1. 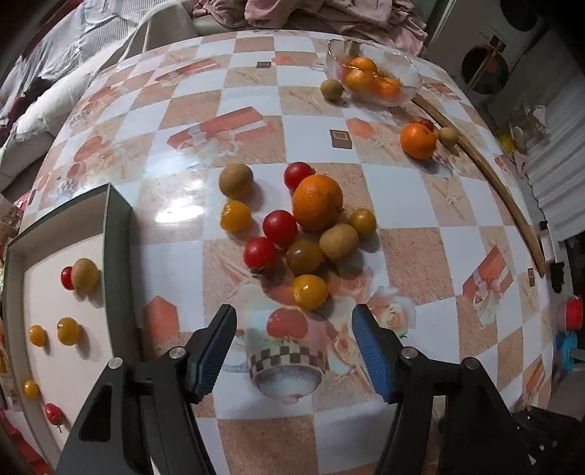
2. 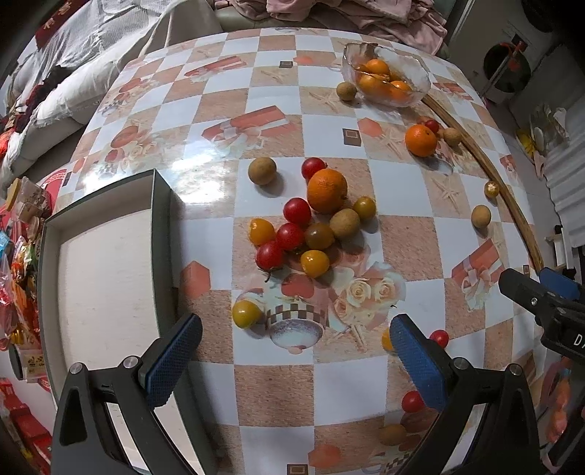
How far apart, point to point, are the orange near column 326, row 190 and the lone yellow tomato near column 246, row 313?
111 mm
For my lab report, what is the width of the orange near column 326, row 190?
33 mm
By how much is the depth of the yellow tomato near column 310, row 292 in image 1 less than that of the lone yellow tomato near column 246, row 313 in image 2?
29 mm
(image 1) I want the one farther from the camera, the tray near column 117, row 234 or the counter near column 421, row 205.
The counter
